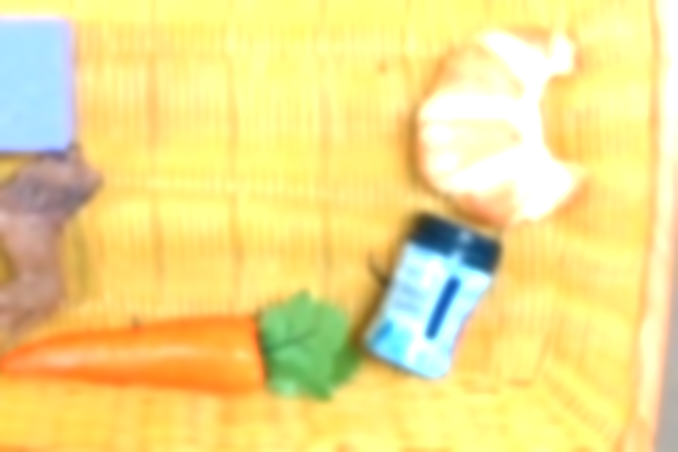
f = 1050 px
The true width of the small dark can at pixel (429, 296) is 43 mm.
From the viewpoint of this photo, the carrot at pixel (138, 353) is 557 mm away.
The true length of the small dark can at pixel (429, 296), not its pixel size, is 77 mm.
